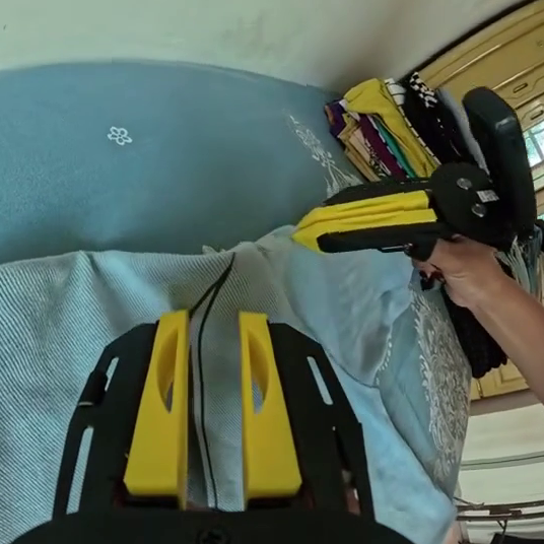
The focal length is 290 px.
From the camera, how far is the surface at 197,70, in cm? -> 44.0 cm.
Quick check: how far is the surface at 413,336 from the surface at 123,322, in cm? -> 56.4 cm.
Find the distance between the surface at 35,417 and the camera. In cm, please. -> 12.1 cm.
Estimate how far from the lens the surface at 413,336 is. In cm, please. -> 56.2 cm.
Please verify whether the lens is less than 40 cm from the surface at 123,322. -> Yes.
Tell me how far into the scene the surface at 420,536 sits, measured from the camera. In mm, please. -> 356 mm.
